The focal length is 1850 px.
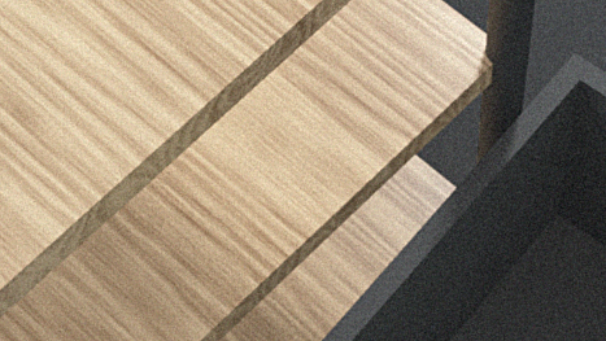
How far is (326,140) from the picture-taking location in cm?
68.3

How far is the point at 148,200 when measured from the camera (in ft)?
2.215

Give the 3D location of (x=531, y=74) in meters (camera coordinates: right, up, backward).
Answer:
(0.106, 0.045, -0.869)

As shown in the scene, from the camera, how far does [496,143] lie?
0.716 m

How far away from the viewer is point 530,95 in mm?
863

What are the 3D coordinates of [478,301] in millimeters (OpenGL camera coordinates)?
(76, -57, -805)

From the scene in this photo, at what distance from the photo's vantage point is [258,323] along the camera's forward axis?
80.1cm

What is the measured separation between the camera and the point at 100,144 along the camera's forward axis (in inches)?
20.79

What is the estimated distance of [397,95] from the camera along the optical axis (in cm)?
69.1

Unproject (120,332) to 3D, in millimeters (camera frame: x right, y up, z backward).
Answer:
(-65, -57, -651)

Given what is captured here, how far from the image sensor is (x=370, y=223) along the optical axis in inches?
32.32

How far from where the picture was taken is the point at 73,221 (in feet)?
1.696
